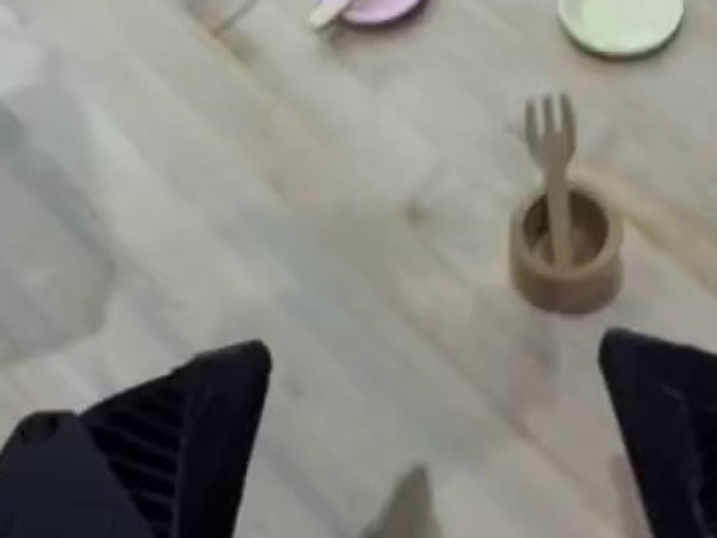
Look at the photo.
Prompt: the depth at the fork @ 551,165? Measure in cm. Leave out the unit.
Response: 36.5

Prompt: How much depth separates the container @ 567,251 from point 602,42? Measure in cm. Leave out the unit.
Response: 7.1

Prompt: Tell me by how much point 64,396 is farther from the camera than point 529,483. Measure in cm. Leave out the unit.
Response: 6.7

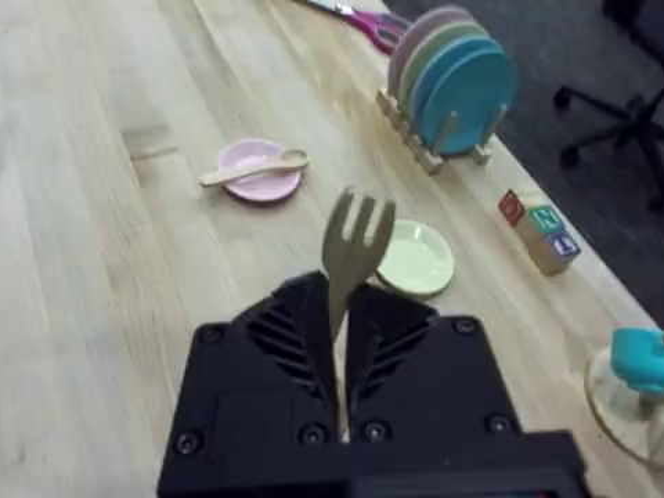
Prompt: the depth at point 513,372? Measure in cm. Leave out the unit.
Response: 42.7

